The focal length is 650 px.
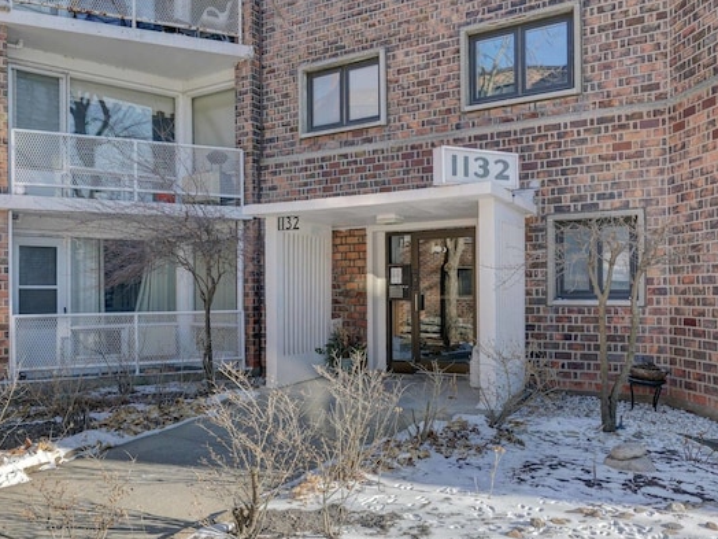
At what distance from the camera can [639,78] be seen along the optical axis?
27.7 feet

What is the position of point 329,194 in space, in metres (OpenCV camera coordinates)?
(-0.49, -1.26, 10.90)

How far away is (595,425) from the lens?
7.05 m

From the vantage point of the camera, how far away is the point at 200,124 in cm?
1254

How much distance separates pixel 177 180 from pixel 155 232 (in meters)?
1.65

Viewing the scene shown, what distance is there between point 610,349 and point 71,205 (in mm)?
8128

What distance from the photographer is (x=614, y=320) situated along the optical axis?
8566 millimetres

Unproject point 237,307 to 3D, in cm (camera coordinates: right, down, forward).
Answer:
(-212, 67, 1137)

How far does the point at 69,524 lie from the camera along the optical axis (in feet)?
12.6

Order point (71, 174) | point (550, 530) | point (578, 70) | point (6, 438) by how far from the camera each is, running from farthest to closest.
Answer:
1. point (71, 174)
2. point (578, 70)
3. point (6, 438)
4. point (550, 530)

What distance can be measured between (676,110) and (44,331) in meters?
9.35

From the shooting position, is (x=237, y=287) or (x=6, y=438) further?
(x=237, y=287)

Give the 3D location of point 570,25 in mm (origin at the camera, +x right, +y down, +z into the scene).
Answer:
(2879, -3320, 8941)

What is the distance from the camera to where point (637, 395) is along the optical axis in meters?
8.38

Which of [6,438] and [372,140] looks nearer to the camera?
[6,438]

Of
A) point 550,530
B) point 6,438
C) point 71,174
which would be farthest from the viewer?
point 71,174

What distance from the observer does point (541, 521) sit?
424 cm

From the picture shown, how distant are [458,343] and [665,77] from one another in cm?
473

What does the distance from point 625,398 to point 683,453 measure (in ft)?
7.61

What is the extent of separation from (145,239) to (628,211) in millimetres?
6846

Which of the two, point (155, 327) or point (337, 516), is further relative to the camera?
point (155, 327)

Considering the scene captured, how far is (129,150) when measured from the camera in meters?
10.7

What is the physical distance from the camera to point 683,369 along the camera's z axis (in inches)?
314
